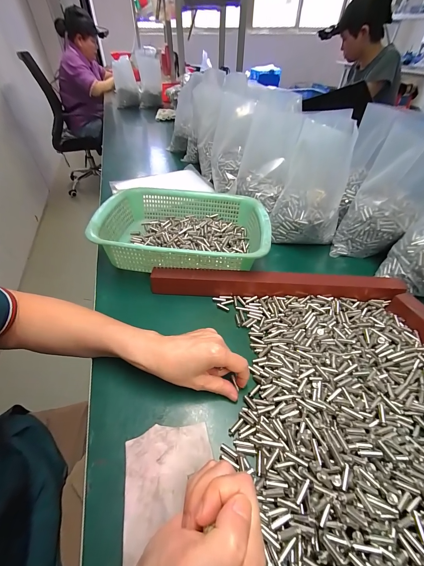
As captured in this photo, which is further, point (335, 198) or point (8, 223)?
point (8, 223)

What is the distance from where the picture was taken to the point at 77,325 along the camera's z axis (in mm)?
292

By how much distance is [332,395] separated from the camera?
10.84 inches

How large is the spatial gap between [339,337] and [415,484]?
15.8cm

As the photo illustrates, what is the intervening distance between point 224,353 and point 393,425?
0.642ft

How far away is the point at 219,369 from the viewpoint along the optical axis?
294 mm

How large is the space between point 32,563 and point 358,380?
16.15 inches

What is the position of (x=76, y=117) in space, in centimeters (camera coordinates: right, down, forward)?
(-104.2, -126.8, 189.4)

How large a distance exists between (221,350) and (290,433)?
0.342 ft

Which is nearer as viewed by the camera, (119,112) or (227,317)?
(227,317)

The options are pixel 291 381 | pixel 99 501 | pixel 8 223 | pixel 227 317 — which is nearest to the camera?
pixel 99 501

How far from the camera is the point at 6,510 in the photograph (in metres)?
0.205

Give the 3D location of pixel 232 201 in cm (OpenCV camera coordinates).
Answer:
(4.4, -17.1, 52.3)

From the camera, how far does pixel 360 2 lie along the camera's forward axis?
1.073m

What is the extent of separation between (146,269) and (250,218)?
0.799 feet

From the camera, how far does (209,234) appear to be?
462mm

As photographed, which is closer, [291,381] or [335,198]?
[291,381]

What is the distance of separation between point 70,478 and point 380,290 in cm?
53.8

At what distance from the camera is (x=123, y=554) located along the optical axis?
19.5 centimetres

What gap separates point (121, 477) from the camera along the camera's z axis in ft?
0.763

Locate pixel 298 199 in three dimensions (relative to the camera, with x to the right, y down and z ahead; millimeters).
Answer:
(172, -166, 491)

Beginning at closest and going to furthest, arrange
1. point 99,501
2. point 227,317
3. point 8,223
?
point 99,501 < point 227,317 < point 8,223

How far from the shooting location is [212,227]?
48.7 centimetres
